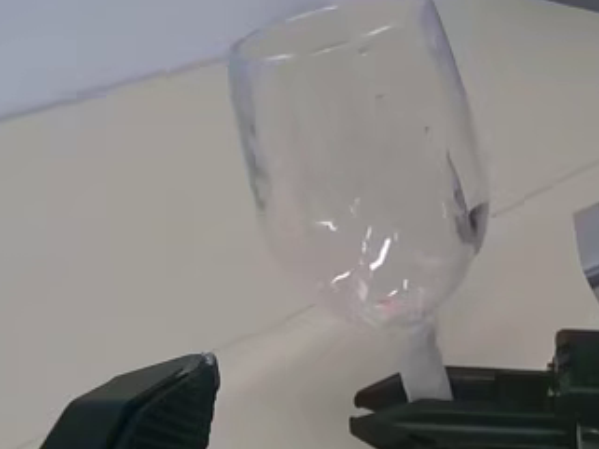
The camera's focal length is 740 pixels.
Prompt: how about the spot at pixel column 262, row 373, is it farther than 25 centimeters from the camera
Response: yes

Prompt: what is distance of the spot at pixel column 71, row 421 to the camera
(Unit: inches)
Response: 3.0 inches

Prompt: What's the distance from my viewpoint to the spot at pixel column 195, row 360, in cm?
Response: 9.8 centimeters

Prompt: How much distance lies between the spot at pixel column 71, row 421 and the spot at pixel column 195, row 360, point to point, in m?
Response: 0.023 meters

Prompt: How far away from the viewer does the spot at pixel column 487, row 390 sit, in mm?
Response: 250 millimeters

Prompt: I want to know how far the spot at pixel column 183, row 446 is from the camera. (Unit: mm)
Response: 88 millimeters

